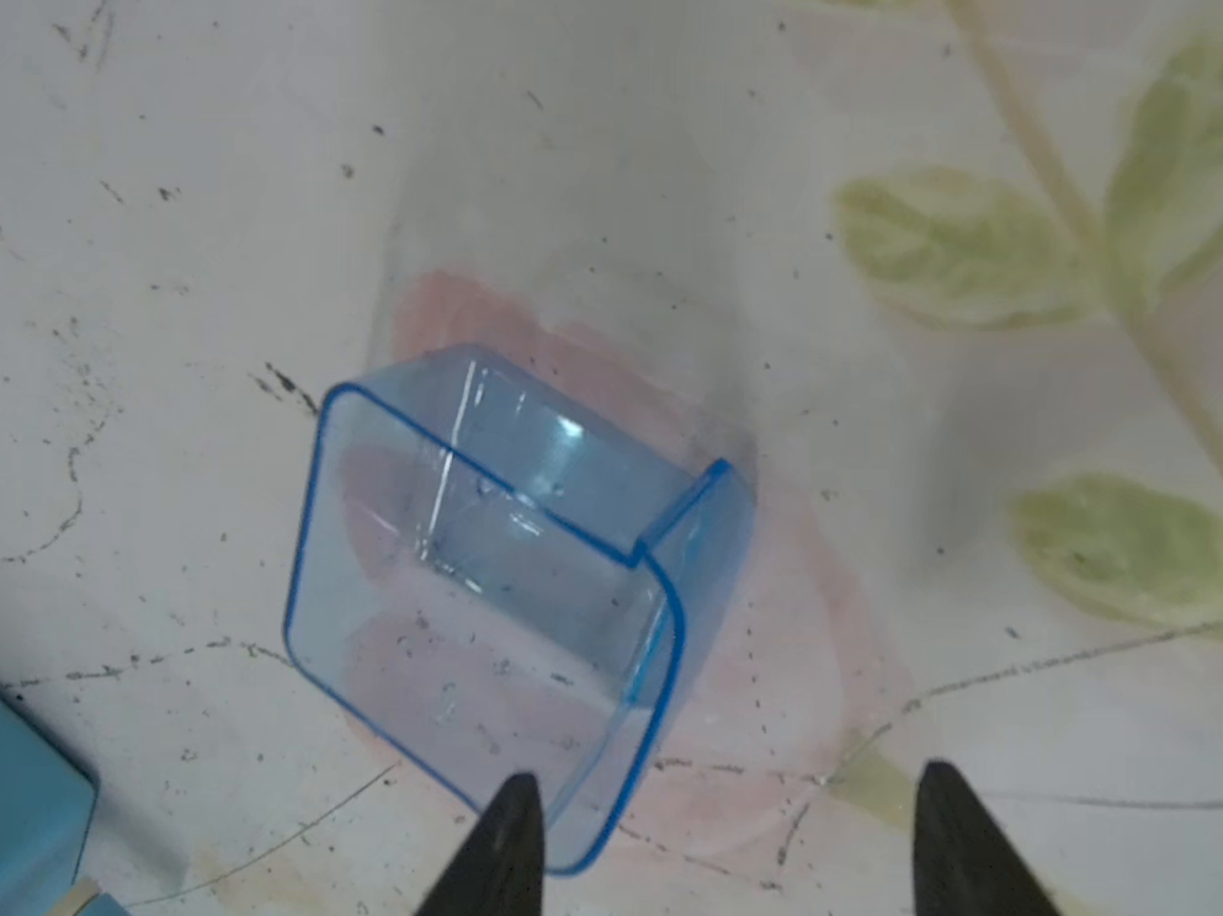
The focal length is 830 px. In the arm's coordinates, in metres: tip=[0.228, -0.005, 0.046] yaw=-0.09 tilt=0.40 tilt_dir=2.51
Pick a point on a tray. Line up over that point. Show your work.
Tray: at (496, 596)
Going straight down, the gripper lands at: (802, 636)
Offset right in the picture ≈ -0.056 m
Offset up in the picture ≈ -0.004 m
Picture right, in the arm's axes = (cos(yaw), sin(yaw)) = (cos(-0.09), sin(-0.09)) = (0.996, -0.090)
Picture up, in the arm's axes = (-sin(yaw), cos(yaw)) = (0.090, 0.996)
Move = offset right * picture right + offset up * picture up = -0.056 * (0.996, -0.090) + (-0.004) * (0.090, 0.996) = (-0.056, 0.001) m
New position = tip + move = (0.228, -0.005) + (-0.056, 0.001) = (0.172, -0.004) m
Length of the move = sqrt((-0.056)^2 + 0.001^2) = 0.056 m
Lined up before the move (within 0.02 m)? 0.056 >= 0.02, so no
